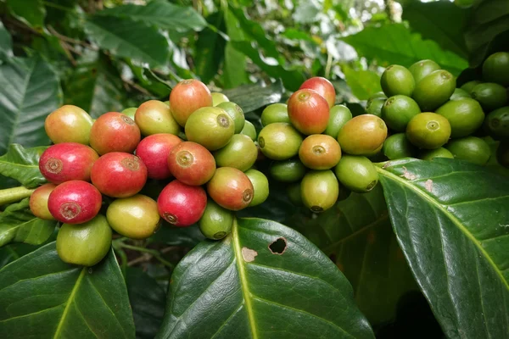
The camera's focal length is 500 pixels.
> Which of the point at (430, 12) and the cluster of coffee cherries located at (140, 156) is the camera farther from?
The point at (430, 12)
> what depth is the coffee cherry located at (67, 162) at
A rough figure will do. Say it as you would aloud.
Twelve centimetres
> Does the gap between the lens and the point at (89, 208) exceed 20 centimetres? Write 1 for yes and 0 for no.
0
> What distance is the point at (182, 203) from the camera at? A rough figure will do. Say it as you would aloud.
Twelve centimetres
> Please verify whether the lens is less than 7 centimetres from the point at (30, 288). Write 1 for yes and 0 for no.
0
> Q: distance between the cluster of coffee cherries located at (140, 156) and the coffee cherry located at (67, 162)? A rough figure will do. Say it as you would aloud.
Two centimetres
